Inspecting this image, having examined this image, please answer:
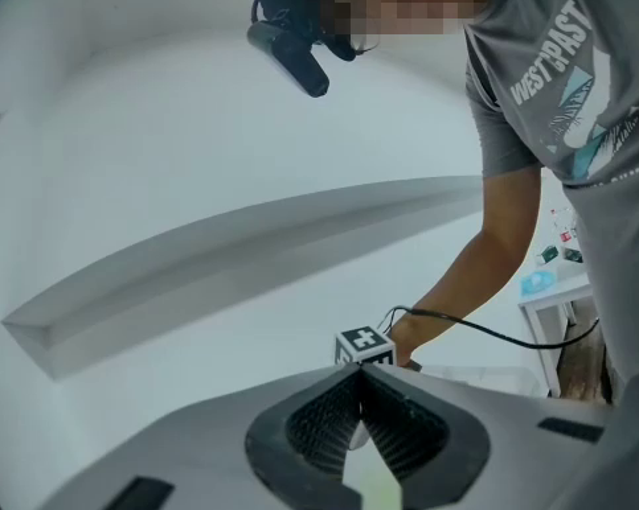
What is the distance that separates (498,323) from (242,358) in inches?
40.09

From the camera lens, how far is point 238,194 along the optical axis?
43.4cm

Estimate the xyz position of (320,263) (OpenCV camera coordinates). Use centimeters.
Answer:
(0.3, 2.5, 59.5)

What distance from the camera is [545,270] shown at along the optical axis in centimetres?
71.0

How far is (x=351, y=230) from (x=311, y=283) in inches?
9.00

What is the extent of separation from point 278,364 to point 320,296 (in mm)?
211

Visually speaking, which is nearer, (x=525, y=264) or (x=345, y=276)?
(x=345, y=276)

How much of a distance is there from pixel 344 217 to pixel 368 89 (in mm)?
638

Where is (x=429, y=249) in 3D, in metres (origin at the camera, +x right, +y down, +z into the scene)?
(0.439, -0.027, 0.724)

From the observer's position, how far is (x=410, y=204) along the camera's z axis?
78.5 centimetres

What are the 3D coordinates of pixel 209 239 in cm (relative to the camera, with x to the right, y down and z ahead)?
(-26.5, -3.7, 46.9)

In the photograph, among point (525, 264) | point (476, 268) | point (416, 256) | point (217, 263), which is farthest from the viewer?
point (525, 264)

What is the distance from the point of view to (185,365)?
1.381ft

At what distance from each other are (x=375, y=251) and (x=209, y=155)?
0.554m

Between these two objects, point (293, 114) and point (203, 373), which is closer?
point (203, 373)

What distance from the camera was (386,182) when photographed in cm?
59.5

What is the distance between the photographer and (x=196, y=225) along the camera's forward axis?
1.315ft

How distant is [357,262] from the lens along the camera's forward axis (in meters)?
0.625

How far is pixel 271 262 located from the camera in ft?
1.842

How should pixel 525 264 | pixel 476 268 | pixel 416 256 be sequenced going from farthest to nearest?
pixel 525 264 > pixel 416 256 > pixel 476 268

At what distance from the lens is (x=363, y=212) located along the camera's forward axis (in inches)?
27.44

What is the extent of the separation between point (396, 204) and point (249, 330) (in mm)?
687

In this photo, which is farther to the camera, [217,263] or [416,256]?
[416,256]
